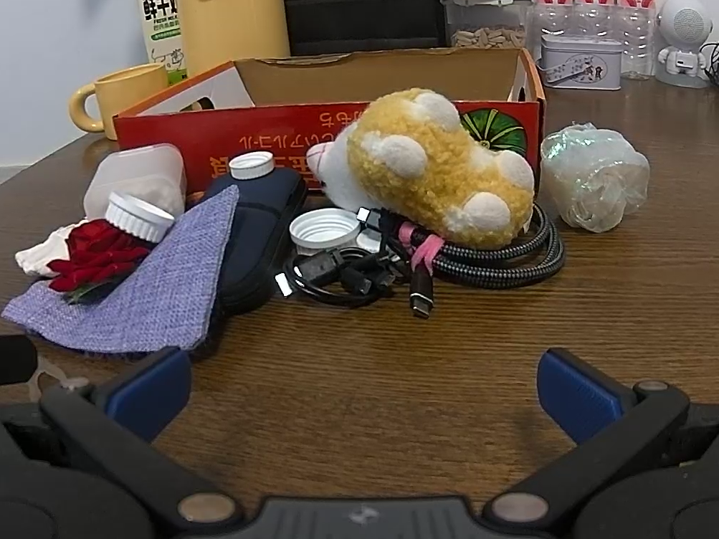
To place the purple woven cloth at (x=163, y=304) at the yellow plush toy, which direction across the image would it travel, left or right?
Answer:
Right
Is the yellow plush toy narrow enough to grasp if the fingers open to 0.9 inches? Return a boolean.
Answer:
False
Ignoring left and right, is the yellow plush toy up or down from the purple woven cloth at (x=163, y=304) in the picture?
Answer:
Up
